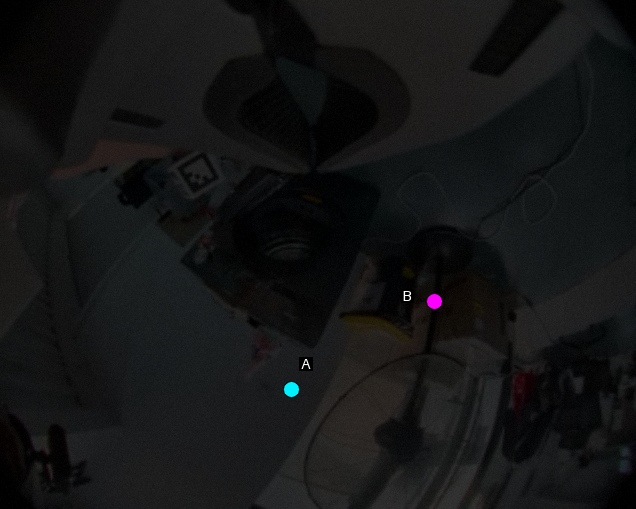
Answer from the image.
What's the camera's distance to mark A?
Roughly 90.4 cm.
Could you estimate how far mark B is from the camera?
Roughly 76.1 cm.
